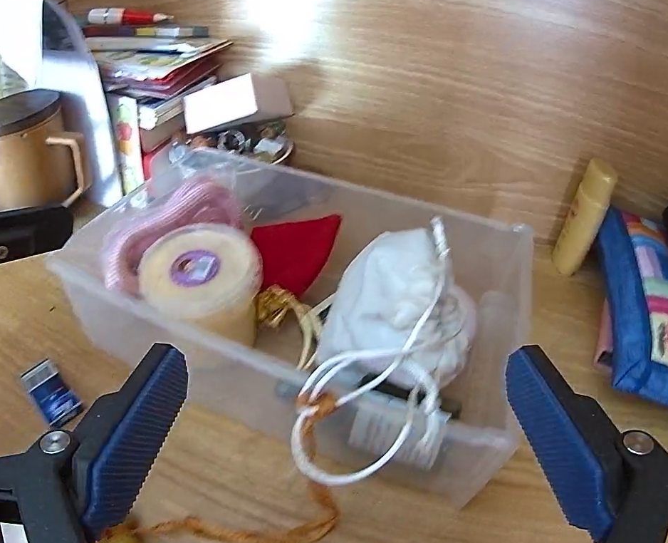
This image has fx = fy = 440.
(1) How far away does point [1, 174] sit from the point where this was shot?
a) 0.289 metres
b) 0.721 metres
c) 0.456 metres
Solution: a)
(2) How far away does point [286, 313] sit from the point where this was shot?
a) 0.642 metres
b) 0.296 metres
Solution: b)
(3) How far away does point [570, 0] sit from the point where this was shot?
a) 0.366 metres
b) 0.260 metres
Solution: b)
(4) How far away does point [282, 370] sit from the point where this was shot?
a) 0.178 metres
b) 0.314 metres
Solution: a)
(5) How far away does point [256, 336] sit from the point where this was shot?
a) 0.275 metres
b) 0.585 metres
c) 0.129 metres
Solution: a)
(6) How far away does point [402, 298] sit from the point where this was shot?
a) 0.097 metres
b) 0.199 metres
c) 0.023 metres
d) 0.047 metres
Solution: b)
